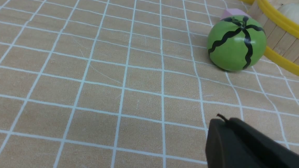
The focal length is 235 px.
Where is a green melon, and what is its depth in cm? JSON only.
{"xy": [236, 44], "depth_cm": 29.2}
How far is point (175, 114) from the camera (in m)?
0.26
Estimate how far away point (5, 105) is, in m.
0.23
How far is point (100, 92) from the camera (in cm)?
26.2
